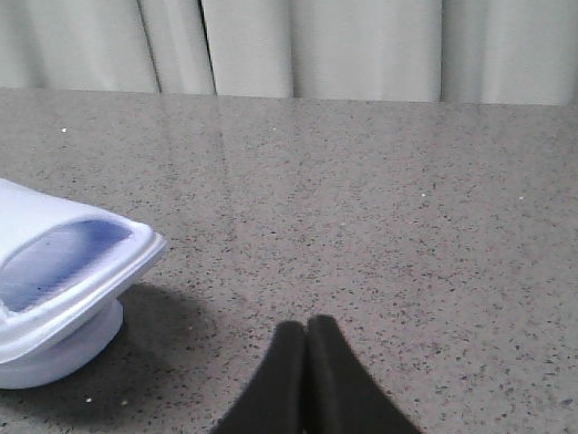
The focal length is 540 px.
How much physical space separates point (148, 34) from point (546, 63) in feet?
1.460

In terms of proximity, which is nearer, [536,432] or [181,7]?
[536,432]

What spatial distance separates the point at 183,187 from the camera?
1.527ft

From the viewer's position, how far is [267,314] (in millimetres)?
323

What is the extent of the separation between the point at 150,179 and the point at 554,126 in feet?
1.247

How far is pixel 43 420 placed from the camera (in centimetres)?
27.4

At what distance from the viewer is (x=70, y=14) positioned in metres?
0.664

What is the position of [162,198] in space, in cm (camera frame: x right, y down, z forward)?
(-10.4, -1.5, 45.1)

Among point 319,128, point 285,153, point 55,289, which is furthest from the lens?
point 319,128

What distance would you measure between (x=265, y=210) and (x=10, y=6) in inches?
19.10

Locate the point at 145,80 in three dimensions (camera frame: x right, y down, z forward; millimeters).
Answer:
(-176, -168, 675)

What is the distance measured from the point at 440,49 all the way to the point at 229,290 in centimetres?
37.2

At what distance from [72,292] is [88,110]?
45.8cm

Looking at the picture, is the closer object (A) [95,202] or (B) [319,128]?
(A) [95,202]

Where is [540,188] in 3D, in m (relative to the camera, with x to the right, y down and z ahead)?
(0.197, -0.022, 0.420)

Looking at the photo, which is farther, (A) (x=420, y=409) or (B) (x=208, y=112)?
(B) (x=208, y=112)

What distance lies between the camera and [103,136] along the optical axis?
1.873ft

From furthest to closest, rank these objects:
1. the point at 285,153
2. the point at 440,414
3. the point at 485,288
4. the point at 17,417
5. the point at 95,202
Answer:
the point at 285,153 > the point at 95,202 > the point at 485,288 > the point at 17,417 > the point at 440,414

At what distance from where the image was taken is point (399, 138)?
51.6 cm

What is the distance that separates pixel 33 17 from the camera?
68.8 centimetres

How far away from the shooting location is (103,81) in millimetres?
695

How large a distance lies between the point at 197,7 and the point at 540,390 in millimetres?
525

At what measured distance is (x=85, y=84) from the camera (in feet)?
2.326
